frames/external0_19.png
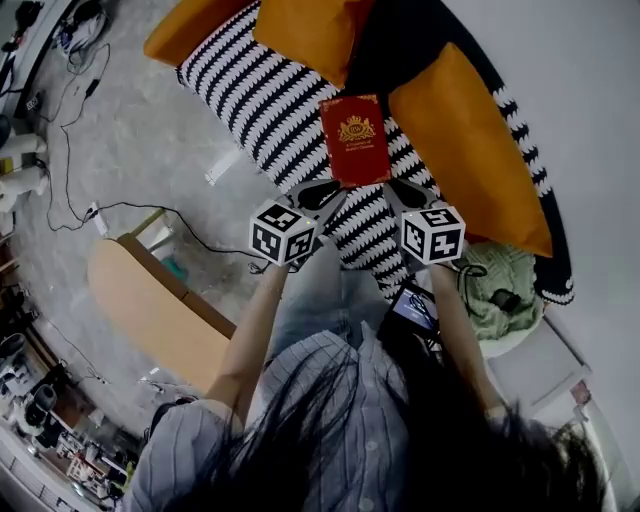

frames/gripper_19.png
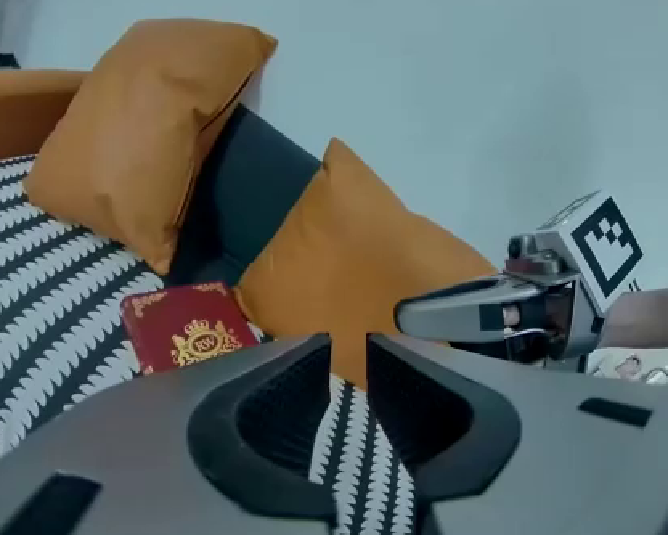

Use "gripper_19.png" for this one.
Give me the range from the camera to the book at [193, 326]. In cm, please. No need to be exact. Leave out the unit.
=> 35
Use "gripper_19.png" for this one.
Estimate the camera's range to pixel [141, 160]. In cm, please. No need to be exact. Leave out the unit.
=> 29
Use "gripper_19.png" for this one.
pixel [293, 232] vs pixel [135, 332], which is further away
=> pixel [293, 232]
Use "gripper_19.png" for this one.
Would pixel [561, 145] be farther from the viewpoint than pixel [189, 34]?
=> yep
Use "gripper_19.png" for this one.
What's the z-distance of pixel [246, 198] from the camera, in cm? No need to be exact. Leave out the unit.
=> 50
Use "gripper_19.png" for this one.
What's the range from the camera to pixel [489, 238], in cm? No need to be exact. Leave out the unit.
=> 55
